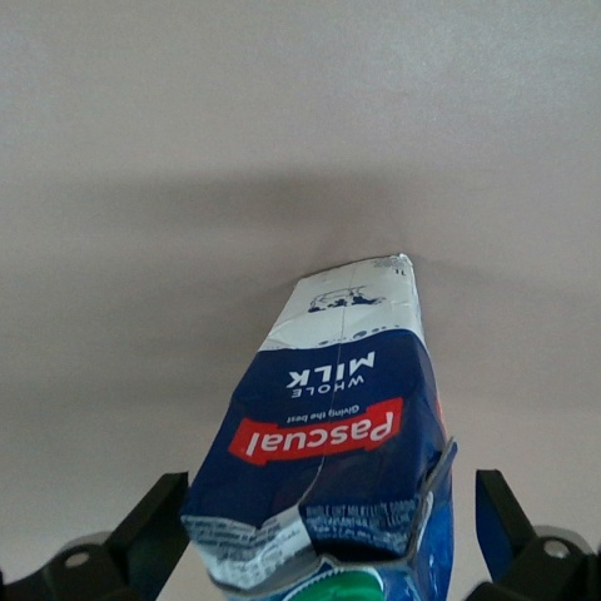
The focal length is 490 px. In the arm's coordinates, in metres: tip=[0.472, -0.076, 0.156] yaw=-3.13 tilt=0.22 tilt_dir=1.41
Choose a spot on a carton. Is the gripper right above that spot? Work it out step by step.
Carton: at (338, 452)
Going straight down, the gripper lands at: (332, 478)
Error right in the picture ≈ 0.004 m
Error up in the picture ≈ 0.023 m
Picture right, in the arm's axes = (cos(yaw), sin(yaw)) = (cos(-3.13), sin(-3.13)) = (-1.000, -0.012)
Picture up, in the arm's axes = (-sin(yaw), cos(yaw)) = (0.012, -1.000)
Move = error right × picture right + error up × picture up = 0.004 × (-1.000, -0.012) + 0.023 × (0.012, -1.000) = (-0.004, -0.023) m
Target = tip + move = (0.472, -0.076) + (-0.004, -0.023) = (0.468, -0.099) m
Distance to move = √((-0.004)² + (-0.023)²) = 0.023 m
Lined up (within 0.02 m)? 0.023 ≥ 0.02, so no
